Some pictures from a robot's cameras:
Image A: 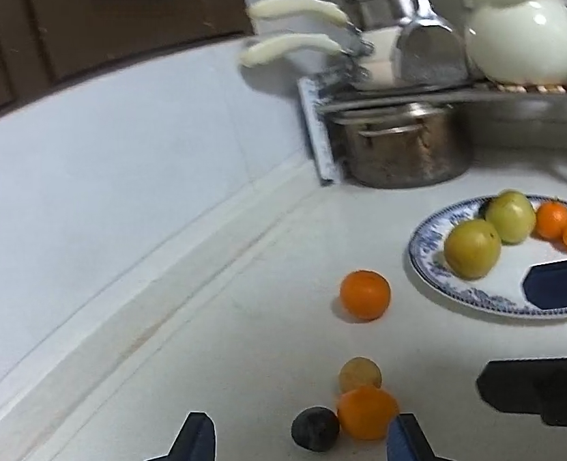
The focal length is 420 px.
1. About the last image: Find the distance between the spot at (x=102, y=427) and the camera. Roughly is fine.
28 cm
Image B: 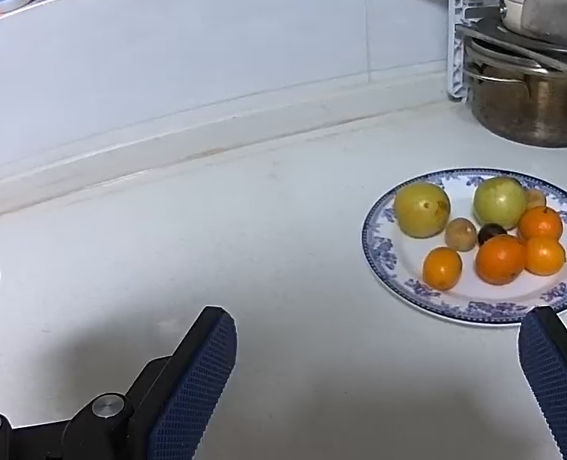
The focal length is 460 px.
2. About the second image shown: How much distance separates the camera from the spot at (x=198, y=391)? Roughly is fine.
9 cm
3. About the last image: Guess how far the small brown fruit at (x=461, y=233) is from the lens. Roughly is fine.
36 cm
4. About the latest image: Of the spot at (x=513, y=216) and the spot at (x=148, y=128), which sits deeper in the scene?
The spot at (x=148, y=128)
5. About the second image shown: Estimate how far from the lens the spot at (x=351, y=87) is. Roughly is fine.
60 cm
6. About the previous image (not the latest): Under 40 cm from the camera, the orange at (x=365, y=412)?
Yes
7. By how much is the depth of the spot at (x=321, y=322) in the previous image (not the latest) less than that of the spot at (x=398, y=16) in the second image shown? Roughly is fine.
23 cm
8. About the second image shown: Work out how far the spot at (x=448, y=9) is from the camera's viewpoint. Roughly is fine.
57 cm
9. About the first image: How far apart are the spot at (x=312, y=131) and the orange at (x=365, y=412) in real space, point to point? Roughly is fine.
44 cm
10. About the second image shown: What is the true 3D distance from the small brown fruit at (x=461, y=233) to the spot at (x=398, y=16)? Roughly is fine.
36 cm
